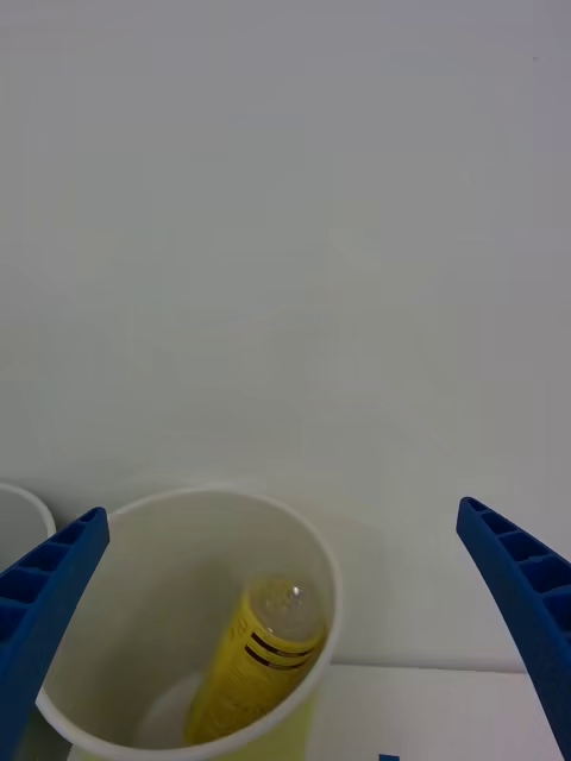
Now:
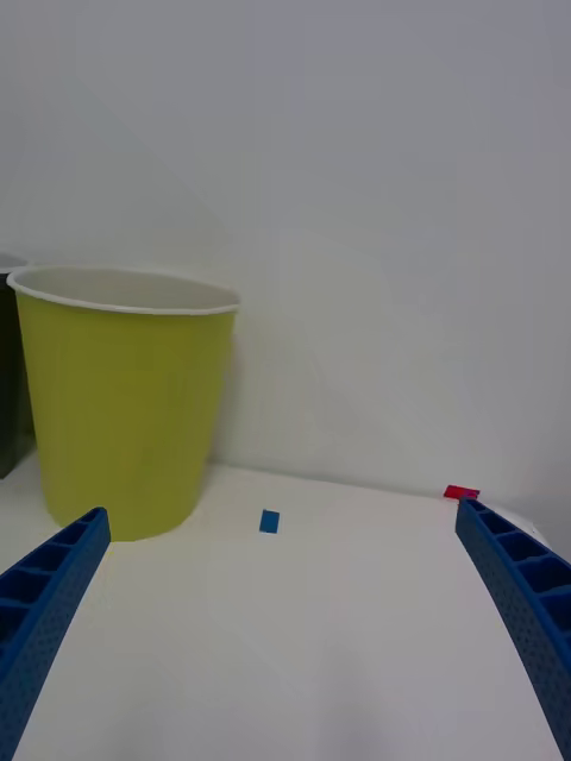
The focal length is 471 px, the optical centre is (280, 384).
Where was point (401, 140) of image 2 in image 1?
[541, 306]
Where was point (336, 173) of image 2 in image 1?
[443, 357]
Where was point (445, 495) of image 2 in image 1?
out of view
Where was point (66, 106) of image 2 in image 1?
[51, 316]
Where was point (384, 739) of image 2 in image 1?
out of view
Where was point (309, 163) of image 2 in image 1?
[404, 349]
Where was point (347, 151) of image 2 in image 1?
[460, 328]
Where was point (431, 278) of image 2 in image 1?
out of view
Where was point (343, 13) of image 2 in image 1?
[446, 139]
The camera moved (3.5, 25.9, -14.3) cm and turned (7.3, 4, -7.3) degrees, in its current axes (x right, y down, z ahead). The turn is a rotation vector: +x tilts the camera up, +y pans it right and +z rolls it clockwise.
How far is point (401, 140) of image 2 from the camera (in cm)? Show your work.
In image 1: (541, 306)
Lens distortion: small
Corrected for the turn = (541, 306) rotated by (-7.3, -4, 7.3) degrees = (501, 398)
Shift in y = 398 - 140 = 258 px
Pixels from centre = 398 - 384 = 14 px
Depth = (focal length * move down - pixels from centre * move ahead) / shift = (471 * 25.9 - 14 * (-14.3)) / 258 = (12198.9 - (-200.2)) / 258 = 12399.1 / 258 = 48.1 cm
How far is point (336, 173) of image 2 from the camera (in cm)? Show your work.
In image 1: (443, 357)
Lens distortion: small
Corrected for the turn = (443, 357) rotated by (-7.3, -4, 7.3) degrees = (406, 435)
Shift in y = 435 - 173 = 262 px
Pixels from centre = 435 - 384 = 51 px
Depth = (focal length * move down - pixels from centre * move ahead) / shift = (471 * 25.9 - 51 * (-14.3)) / 262 = (12198.9 - (-729.3)) / 262 = 12928.2 / 262 = 49.3 cm
